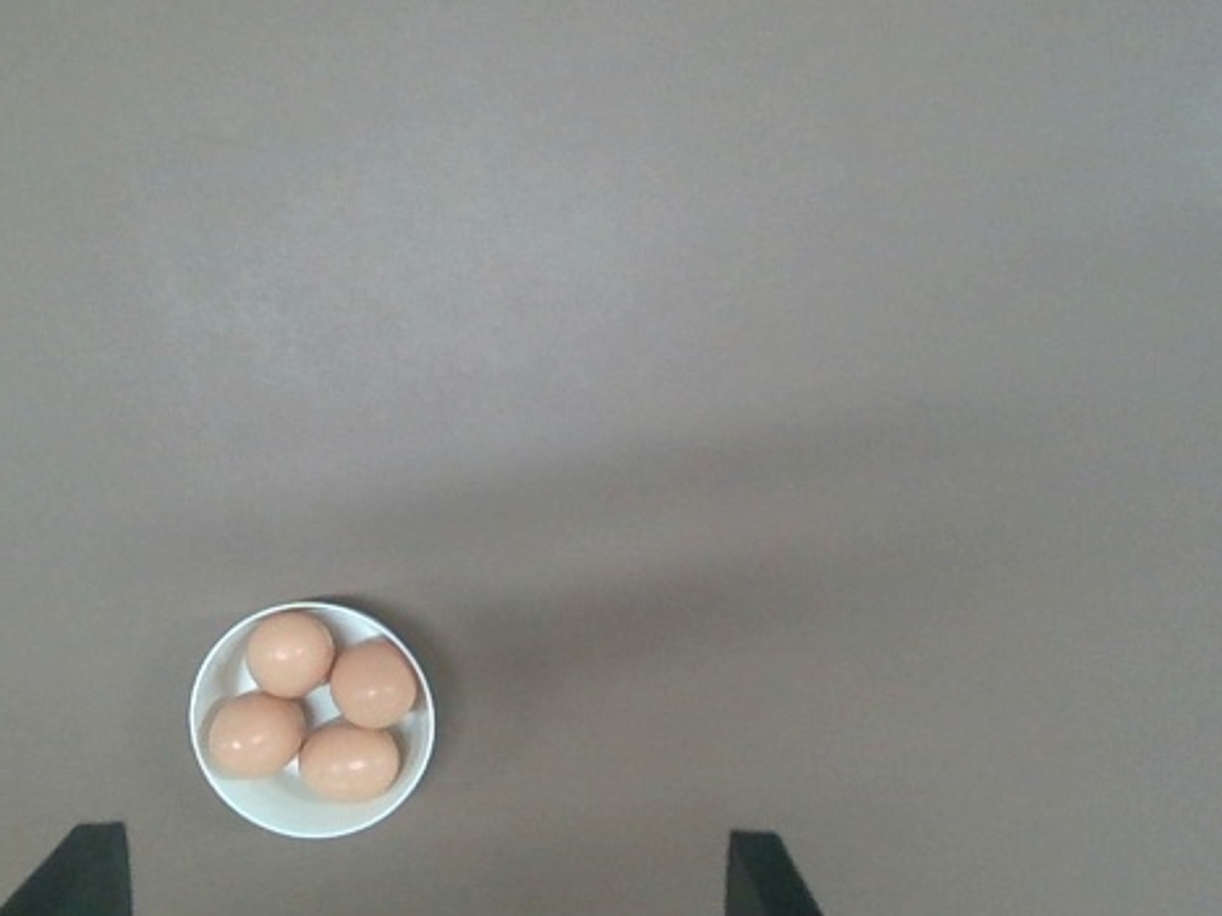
Question: Which of the bowl near column 281, row 807 or the brown egg near column 375, row 684 would throw a shadow covering more area if both stood equally far from a single light?
Answer: The bowl.

Question: Would a positive result for the width of the brown egg near column 375, row 684 minus the width of the bowl near column 281, row 807 indicate a calculation mistake?
Answer: Yes.

